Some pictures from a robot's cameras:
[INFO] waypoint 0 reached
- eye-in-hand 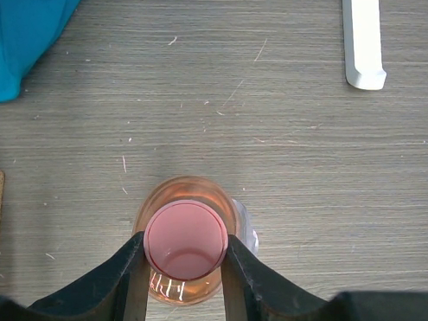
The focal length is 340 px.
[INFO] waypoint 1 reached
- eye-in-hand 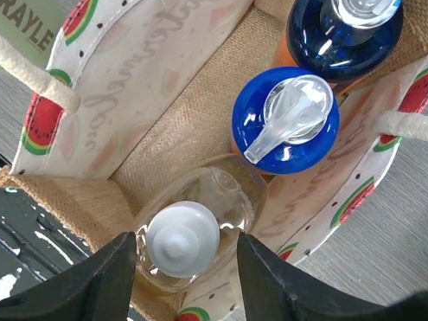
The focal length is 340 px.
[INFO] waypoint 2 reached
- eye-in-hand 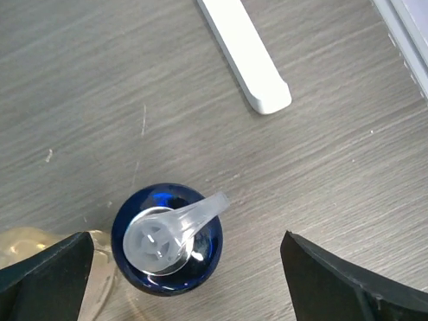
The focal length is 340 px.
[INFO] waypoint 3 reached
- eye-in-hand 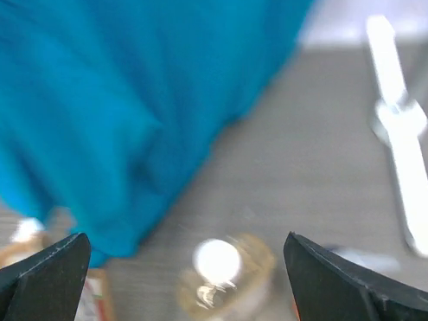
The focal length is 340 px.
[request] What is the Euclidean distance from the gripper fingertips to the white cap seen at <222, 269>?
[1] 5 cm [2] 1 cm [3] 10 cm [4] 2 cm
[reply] 3
